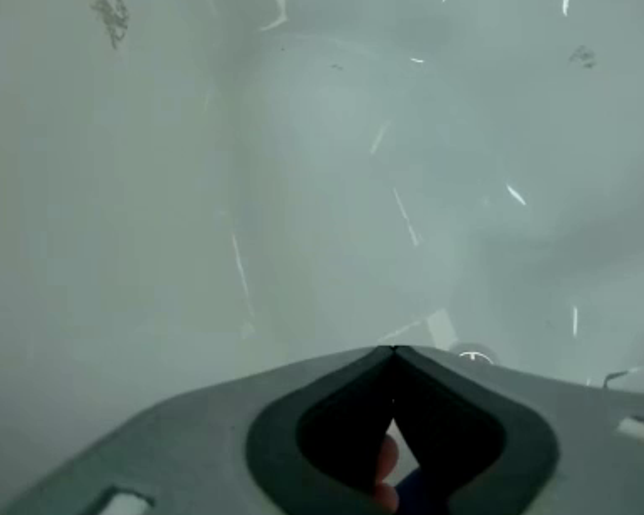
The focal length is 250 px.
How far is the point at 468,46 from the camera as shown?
11.44 inches

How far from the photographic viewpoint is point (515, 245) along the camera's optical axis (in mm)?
262

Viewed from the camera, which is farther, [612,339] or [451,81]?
[451,81]

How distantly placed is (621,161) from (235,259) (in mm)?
493

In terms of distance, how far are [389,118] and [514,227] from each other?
258mm

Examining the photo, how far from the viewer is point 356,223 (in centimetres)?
32.0

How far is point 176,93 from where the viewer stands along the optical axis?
0.336m

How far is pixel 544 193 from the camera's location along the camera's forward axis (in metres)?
0.238

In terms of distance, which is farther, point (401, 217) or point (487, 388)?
point (401, 217)

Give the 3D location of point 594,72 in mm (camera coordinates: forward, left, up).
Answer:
(151, -341, 244)

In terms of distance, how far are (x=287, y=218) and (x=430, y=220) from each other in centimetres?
18.8

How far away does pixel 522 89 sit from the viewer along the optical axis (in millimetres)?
245

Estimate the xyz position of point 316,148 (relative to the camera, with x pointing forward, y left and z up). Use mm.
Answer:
(356, 14, 158)

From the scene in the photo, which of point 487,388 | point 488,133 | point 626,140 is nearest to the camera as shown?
point 487,388

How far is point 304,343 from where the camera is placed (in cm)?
27.3

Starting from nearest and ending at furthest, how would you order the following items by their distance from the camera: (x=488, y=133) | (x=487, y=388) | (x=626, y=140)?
(x=487, y=388) < (x=626, y=140) < (x=488, y=133)

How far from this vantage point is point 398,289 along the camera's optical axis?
289 millimetres

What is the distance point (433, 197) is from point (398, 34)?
0.337m

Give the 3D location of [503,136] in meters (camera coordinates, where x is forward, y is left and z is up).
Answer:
(0.277, -0.257, 0.177)

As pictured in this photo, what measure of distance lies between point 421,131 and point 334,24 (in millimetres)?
292

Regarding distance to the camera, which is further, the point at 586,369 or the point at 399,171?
the point at 399,171

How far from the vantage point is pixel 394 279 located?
0.293 m

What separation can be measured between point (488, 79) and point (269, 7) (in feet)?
1.481
